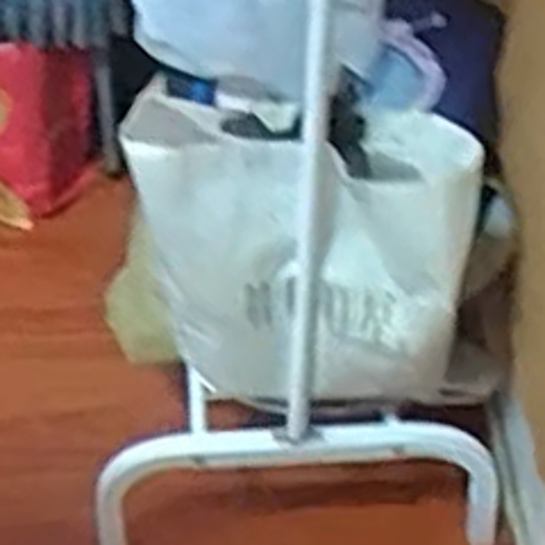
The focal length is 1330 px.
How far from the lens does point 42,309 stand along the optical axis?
168.1cm

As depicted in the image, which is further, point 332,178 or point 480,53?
point 480,53

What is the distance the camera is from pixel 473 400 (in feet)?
4.424

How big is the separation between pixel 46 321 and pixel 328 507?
46.2 centimetres

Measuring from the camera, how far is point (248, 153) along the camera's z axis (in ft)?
3.570

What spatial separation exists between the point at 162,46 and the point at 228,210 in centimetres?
22.9

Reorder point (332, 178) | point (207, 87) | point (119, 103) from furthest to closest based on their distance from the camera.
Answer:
1. point (119, 103)
2. point (207, 87)
3. point (332, 178)

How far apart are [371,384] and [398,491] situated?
0.239 metres

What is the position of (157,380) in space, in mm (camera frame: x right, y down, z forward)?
(-134, 127, 1562)

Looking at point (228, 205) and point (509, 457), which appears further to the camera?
point (509, 457)

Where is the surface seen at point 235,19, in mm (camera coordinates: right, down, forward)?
(-35, -239, 1267)

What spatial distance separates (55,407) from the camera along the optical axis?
156.3 centimetres

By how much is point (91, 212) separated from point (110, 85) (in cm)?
19.9

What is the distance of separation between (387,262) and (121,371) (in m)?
0.564

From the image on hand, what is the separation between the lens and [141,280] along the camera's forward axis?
136.9 centimetres

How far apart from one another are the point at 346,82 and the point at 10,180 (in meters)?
0.733

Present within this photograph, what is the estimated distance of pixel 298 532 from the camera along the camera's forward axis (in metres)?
1.413

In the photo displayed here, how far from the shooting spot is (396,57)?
131.0 centimetres

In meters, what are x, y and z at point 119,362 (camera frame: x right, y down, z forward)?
(-0.184, 0.108, 1.597)

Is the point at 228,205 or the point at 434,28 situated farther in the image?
the point at 434,28

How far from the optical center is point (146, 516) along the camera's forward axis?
57.04 inches

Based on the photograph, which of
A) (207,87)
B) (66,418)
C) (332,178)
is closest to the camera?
(332,178)

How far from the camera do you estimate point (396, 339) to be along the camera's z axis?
115.5 centimetres
